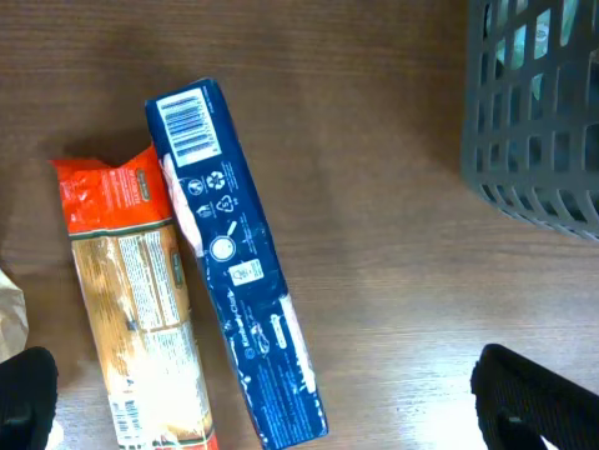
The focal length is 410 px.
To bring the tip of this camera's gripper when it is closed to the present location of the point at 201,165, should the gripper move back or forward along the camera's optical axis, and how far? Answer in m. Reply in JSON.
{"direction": "forward", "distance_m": 0.172}

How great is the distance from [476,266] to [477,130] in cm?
12.8

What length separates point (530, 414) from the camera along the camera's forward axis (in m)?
0.075

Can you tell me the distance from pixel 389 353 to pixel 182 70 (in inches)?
12.22

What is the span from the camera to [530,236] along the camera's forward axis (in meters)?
0.390

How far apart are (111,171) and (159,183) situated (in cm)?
3.4

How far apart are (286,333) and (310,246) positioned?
0.095 metres

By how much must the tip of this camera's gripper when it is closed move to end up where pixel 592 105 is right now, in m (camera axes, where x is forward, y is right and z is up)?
(0.107, 0.147, 0.091)

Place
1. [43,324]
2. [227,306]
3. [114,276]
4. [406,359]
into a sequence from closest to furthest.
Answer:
[227,306] < [114,276] < [43,324] < [406,359]

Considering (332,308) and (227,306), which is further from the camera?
(332,308)

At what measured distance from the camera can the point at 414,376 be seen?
38.6cm

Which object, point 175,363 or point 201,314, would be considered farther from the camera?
point 201,314

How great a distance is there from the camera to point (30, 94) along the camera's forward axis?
0.317m

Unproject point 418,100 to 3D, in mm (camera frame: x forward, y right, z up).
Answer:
(363, 105, 109)

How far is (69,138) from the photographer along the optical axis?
324mm

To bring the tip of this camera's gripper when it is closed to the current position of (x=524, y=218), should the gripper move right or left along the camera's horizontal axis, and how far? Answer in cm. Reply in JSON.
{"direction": "right", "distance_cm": 16.2}

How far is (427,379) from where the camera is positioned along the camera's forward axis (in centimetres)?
38.8

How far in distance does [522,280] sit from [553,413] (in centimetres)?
36.6

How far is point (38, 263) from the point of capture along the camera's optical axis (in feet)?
1.078

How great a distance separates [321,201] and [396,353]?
0.158m

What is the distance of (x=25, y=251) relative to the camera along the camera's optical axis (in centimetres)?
32.7

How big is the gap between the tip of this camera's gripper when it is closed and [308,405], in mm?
223

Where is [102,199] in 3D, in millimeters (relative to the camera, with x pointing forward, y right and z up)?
(293, -146, 19)

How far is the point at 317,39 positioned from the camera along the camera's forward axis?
1.134 feet

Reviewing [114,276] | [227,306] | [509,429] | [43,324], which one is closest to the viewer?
[509,429]

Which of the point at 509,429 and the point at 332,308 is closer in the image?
the point at 509,429

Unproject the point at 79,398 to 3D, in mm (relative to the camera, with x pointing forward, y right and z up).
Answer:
(343, -194, -152)
